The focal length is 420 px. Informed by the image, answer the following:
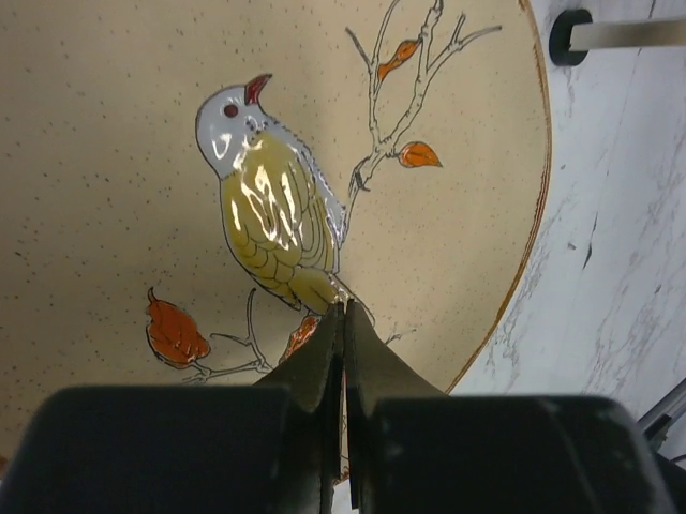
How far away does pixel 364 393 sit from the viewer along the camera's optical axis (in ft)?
0.24

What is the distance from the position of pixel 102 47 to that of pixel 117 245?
0.147ft

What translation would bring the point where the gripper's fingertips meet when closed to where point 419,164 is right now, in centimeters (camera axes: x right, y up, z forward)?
(2.7, 5.3, 0.2)

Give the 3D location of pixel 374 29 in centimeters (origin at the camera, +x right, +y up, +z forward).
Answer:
(0.7, 6.7, 12.2)

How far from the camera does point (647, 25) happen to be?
162mm

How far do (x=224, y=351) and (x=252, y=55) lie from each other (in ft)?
0.29

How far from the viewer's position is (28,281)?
0.314 ft

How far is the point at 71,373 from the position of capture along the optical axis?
0.11 m

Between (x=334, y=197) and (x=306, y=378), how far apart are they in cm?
7.0

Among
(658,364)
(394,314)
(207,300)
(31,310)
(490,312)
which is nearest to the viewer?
(31,310)

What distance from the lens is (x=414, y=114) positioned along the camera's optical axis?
0.464ft

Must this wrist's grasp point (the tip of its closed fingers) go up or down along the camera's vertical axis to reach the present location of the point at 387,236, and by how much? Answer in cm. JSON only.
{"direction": "up", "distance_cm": 2.7}

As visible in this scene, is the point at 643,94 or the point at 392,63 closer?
the point at 392,63

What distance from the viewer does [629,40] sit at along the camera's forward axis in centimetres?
16.8

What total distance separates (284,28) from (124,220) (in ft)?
0.21

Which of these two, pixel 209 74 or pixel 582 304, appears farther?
pixel 582 304

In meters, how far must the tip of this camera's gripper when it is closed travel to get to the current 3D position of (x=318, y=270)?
0.02

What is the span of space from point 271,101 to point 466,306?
0.13 metres

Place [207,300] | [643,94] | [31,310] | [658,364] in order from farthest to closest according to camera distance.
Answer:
[658,364]
[643,94]
[207,300]
[31,310]

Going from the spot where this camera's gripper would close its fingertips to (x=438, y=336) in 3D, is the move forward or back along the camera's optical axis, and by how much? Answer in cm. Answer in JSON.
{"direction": "forward", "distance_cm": 4.0}

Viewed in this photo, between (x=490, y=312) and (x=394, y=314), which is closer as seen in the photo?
(x=394, y=314)

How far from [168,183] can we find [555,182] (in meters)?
0.20

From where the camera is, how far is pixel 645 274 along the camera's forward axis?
1.188ft

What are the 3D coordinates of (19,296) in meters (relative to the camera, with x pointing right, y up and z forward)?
(-0.076, -0.009, 0.096)

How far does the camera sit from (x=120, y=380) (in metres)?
0.12

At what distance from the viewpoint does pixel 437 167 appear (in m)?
0.16

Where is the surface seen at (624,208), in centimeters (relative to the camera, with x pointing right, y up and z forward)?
(19.1, 3.5, 28.9)
